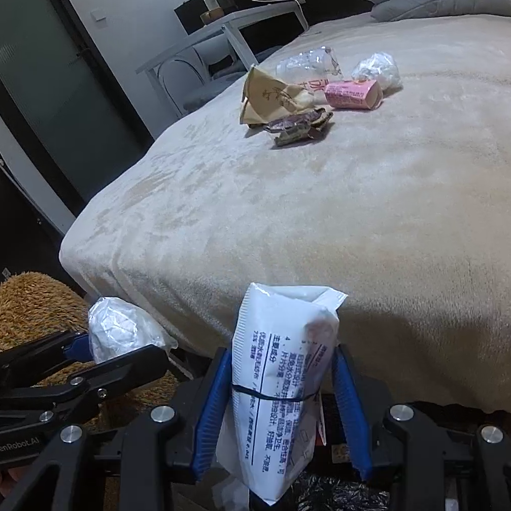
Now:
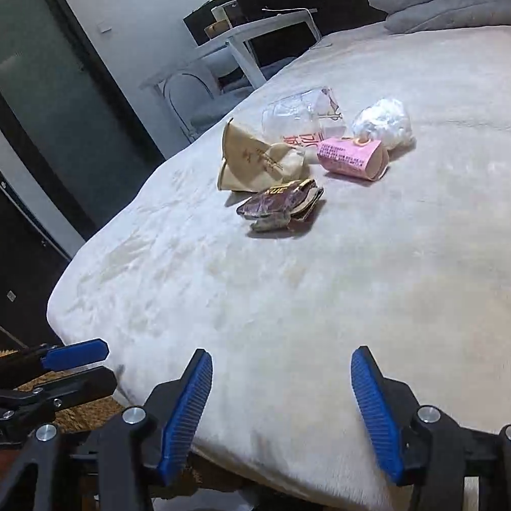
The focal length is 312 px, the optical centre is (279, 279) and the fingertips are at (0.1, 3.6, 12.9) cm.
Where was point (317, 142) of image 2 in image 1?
[324, 86]
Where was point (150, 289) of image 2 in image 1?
[180, 198]
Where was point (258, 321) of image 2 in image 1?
[291, 193]
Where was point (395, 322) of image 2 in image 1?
[401, 178]
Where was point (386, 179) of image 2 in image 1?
[381, 108]
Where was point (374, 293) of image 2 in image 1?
[382, 166]
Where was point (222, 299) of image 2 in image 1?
[256, 185]
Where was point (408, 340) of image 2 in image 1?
[414, 186]
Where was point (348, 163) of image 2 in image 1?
[351, 96]
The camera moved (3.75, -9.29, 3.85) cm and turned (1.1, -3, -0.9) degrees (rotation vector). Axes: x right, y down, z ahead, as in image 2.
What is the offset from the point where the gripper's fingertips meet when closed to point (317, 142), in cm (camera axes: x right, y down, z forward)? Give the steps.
Same point in image 1: (324, 86)
Lens distortion: too large to triangulate
Estimated depth ≈ 29.6 cm
Right of the camera ≈ 3.9 cm
Down from the camera ≈ -14.0 cm
From the fingertips = (right, down, depth) − fingertips = (3.9, -14.0, 29.6) − (0.1, 3.6, 12.9) = (3.8, -17.6, 16.7) cm
Between the fingers? no
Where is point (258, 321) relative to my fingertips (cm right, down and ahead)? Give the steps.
Same point in image 1: (291, 193)
Lens distortion: small
Corrected for the turn = (291, 193) rotated by (-1.1, 3, 0.9) degrees = (309, 199)
Parallax in y = 199 − 321 = -122 px
Pixels from centre = 199 − 279 = -80 px
Depth = (focal length × move down − pixels from centre × move ahead) ÷ parallax = (312 × (-9.29) − (-80) × 3.85) ÷ (-122) = (-2898.48 − (-308)) ÷ (-122) = -2590.48 ÷ (-122) = 21.2 cm
Right of the camera = (x − centre x) × depth ÷ focal length = (258 − 279) × 21.2 ÷ 312 = -1.4 cm
Down from the camera = (y − centre y) × depth ÷ focal length = (321 − 279) × 21.2 ÷ 312 = 2.9 cm
From the fingertips = (right, down, depth) − fingertips = (-1.4, 2.9, 21.2) − (0.1, 3.6, 12.9) = (-1.5, -0.7, 8.3) cm
Between the fingers? no
